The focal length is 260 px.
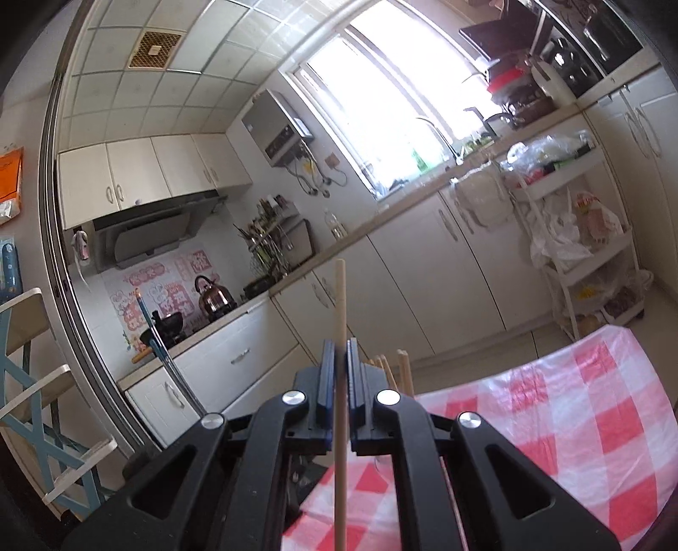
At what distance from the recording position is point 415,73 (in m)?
1.221

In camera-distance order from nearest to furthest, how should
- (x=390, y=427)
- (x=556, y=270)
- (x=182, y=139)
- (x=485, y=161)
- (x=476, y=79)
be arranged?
(x=390, y=427) < (x=556, y=270) < (x=485, y=161) < (x=476, y=79) < (x=182, y=139)

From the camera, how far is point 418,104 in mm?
1302

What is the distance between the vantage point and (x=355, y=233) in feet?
3.812

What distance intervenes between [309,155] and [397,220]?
0.950 metres

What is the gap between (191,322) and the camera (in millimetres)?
1605

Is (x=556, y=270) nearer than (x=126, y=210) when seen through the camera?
Yes

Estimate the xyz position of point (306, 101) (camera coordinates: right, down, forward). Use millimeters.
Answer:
(-251, -1329, 1558)

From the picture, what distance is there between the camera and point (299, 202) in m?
1.861

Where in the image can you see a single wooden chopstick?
[340, 305]

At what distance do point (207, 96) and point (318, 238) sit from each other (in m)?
1.464

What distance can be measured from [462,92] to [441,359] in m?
1.522

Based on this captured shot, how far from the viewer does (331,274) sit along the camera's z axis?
4.279ft

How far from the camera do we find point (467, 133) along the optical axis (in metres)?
1.227

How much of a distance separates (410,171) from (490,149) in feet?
2.579

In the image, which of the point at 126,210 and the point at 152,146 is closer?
the point at 126,210

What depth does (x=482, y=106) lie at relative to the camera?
107.0 cm

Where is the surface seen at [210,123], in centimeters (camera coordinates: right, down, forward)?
(-112.5, -137.8, 173.0)

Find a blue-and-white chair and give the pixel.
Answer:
[38, 407]
